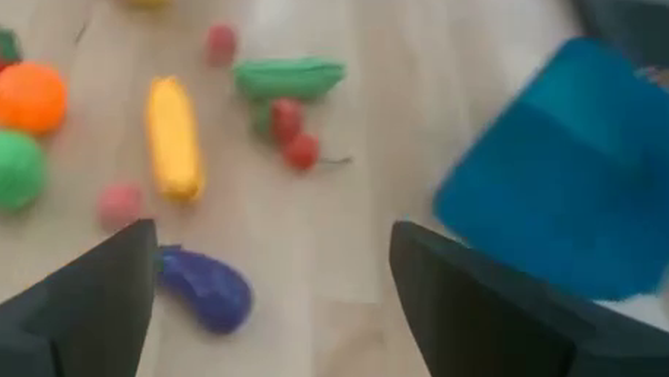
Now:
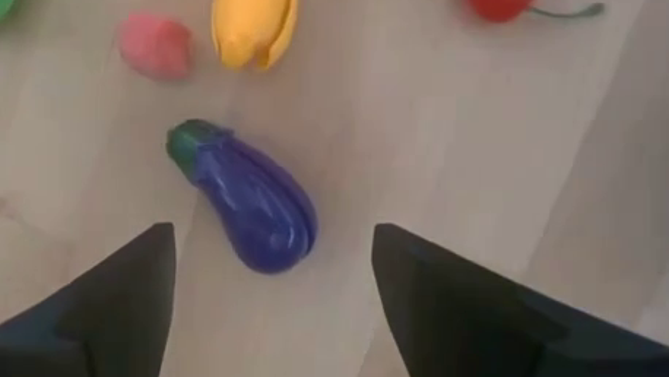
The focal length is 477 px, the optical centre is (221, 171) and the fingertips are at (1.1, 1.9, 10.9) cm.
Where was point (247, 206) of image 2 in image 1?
[207, 285]
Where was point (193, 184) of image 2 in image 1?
[164, 288]
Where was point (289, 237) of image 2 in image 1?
[239, 300]
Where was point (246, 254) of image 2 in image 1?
[210, 324]
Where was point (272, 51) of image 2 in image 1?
[198, 186]
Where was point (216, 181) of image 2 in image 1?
[184, 277]
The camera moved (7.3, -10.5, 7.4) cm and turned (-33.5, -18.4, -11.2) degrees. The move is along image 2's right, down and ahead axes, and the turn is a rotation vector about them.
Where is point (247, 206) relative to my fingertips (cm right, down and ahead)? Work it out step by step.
In image 1: (207, 285)
Lens distortion: small
Without the rotation = (207, 285) rotated by (33.5, 18.4, 11.2) degrees = (376, 6)
Disparity in y = 6 − 206 = -200 px
Pixels from centre = 6 − 171 = -165 px
Depth = (focal length × move down − pixels from centre × move ahead) ÷ disparity = (477 × (-10.5) − (-165) × 7.4) ÷ (-200) = (-5008.5 − (-1221)) ÷ (-200) = -3787.5 ÷ (-200) = 18.9 cm
Right of the camera = (x − centre x) × depth ÷ focal length = (247 − 221) × 18.9 ÷ 477 = 1.0 cm
Down from the camera = (y − centre y) × depth ÷ focal length = (206 − 171) × 18.9 ÷ 477 = 1.4 cm
Offset = (right, down, depth) − fingertips = (1.0, 1.4, 18.9) − (1.1, 1.9, 10.9) = (-0.1, -0.5, 8.0) cm
Between the fingers? no
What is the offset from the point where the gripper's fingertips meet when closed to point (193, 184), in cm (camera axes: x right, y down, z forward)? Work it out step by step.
In image 1: (164, 288)
Lens distortion: small
Without the rotation = (164, 288) rotated by (33.5, 18.4, 11.2) degrees = (330, 1)
Disparity in y = 1 − 184 = -183 px
Pixels from centre = 1 − 171 = -170 px
Depth = (focal length × move down − pixels from centre × move ahead) ÷ disparity = (477 × (-10.5) − (-170) × 7.4) ÷ (-183) = (-5008.5 − (-1258)) ÷ (-183) = -3750.5 ÷ (-183) = 20.5 cm
Right of the camera = (x − centre x) × depth ÷ focal length = (193 − 221) × 20.5 ÷ 477 = -1.2 cm
Down from the camera = (y − centre y) × depth ÷ focal length = (184 − 171) × 20.5 ÷ 477 = 0.6 cm
Offset = (right, down, depth) − fingertips = (-1.2, 0.6, 20.5) − (1.1, 1.9, 10.9) = (-2.3, -1.3, 9.6) cm
Between the fingers? no
